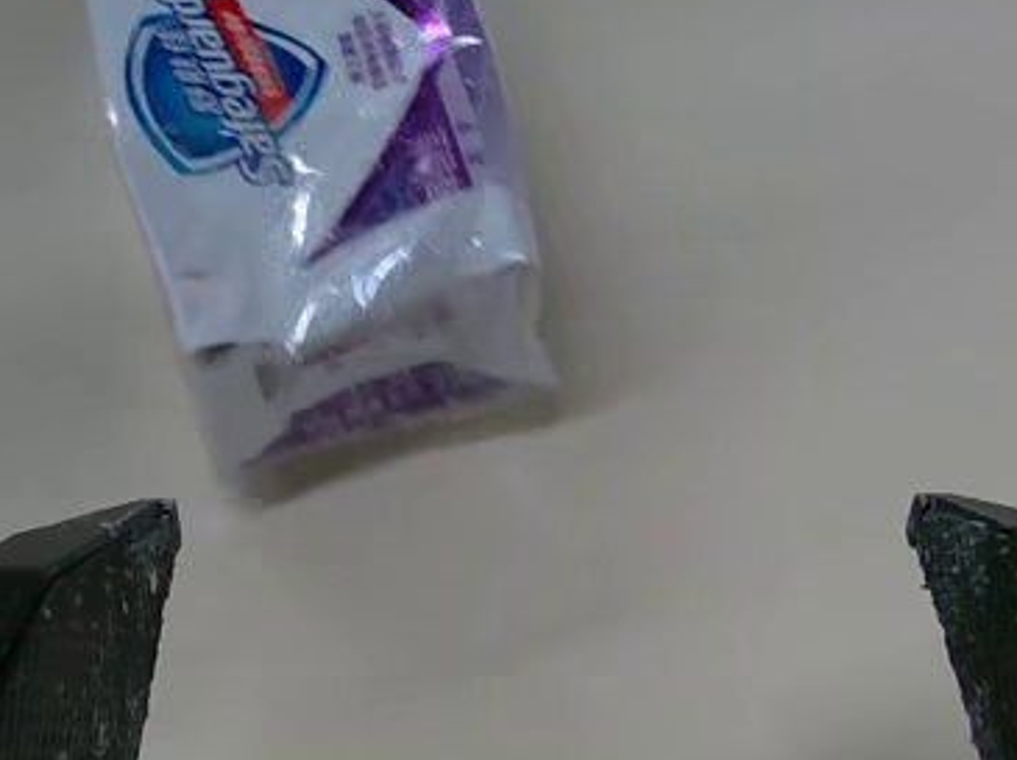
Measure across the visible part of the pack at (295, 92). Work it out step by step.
True size ≈ 5.7 cm
Opposite edges: (117, 149), (483, 34)
Apparent size = √((483 - 117)² + (149 - 34)²) = 384 px
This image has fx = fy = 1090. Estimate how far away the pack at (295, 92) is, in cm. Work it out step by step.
Depth = focal length × true size / apparent size = 1090 × 5.7 / 384 = 16.2 cm
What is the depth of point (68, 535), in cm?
8.6
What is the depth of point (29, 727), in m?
0.068
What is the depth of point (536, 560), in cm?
16.2
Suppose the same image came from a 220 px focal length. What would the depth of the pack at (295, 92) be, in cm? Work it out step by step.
Depth = focal length × true size / apparent size = 220 × 5.7 / 384 = 3.3 cm
